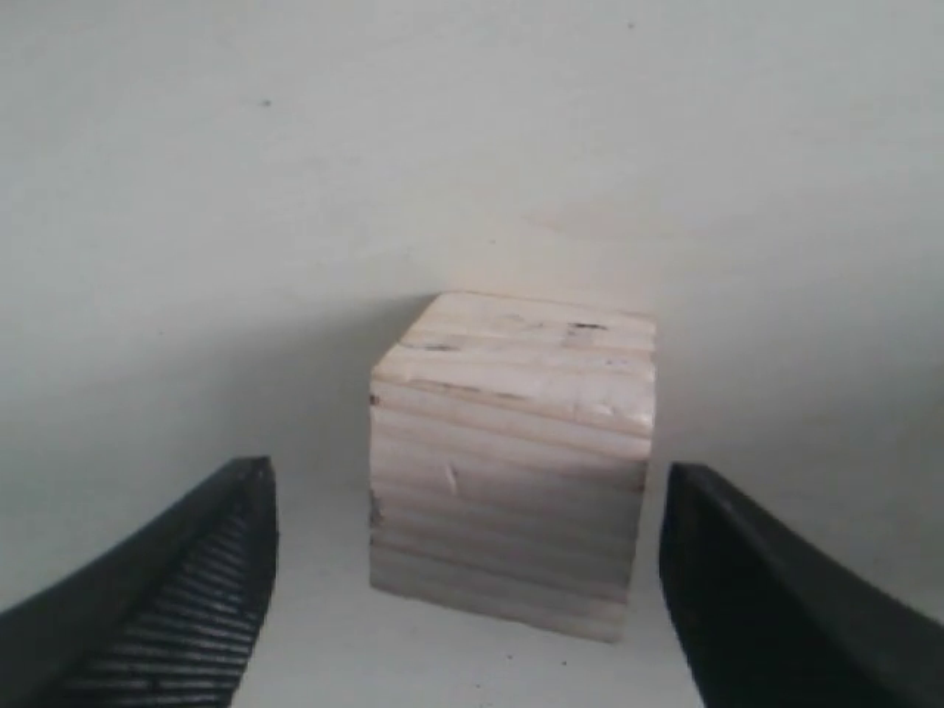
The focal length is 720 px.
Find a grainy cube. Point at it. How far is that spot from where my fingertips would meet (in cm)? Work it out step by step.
Where the fingertips would meet: pixel (479, 514), depth ~ 12.0 cm
Grainy cube: pixel (509, 466), depth ~ 13.1 cm
Ahead = object depth - fingertip depth = 13.1 - 12.0 = 1.1 cm
Right of the fingertips ~ 0.6 cm
Down from the fingertips ~ -0.6 cm
Distance = sqrt(ahead**2 + right**2 + down**2) = sqrt(1.1**2 + 0.6**2 + (-0.6)**2) = 1.4 cm
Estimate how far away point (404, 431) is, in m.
0.133
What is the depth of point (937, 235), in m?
0.146
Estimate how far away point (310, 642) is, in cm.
22.8
